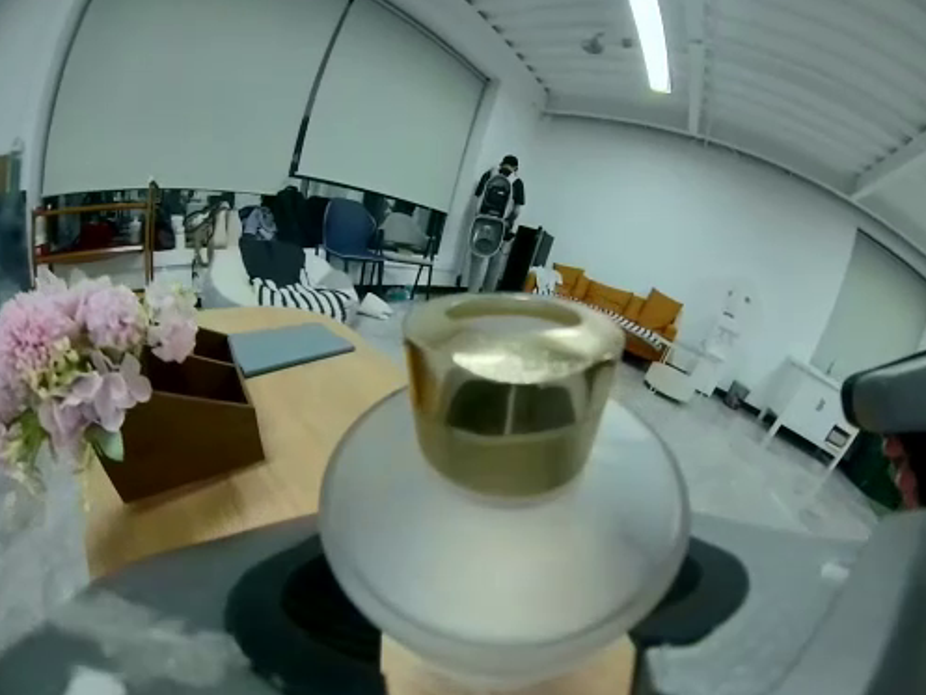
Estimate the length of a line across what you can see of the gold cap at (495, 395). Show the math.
Physical span ≈ 5.8 cm
Endpoints: (410, 395), (610, 395)
Span in pixels = 610 - 410 = 200 px
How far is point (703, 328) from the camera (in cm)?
258.0
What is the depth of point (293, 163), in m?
1.58
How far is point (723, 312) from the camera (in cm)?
230.3
